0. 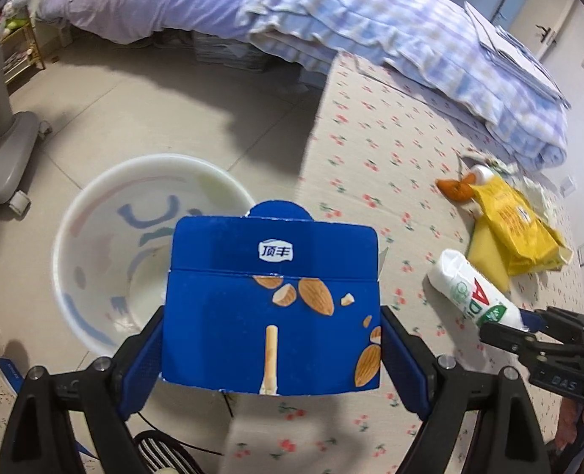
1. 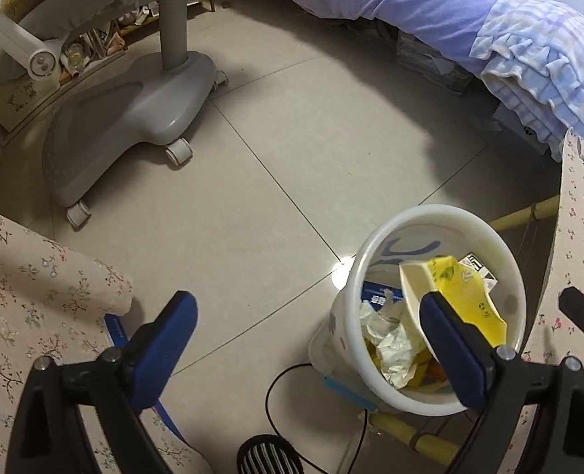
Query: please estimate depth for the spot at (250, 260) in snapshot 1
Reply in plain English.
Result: About 53.5 centimetres.
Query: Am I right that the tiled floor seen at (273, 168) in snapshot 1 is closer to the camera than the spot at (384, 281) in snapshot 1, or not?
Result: No.
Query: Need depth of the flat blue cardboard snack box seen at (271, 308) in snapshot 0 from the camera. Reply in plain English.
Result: It's 9.6 centimetres away.
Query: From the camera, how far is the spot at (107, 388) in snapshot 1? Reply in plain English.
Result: That's 5.5 centimetres.
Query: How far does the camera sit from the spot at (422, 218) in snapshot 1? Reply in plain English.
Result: Approximately 23.0 centimetres.
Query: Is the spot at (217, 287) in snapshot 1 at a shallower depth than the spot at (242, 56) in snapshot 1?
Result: Yes.
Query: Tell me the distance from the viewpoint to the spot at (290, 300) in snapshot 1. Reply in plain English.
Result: It's roughly 50.5 centimetres from the lens.
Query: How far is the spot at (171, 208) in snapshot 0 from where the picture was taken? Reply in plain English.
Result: 27.1 centimetres from the camera.
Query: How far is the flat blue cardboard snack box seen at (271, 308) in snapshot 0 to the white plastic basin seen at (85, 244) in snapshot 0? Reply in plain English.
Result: Roughly 20.4 centimetres in a straight line.
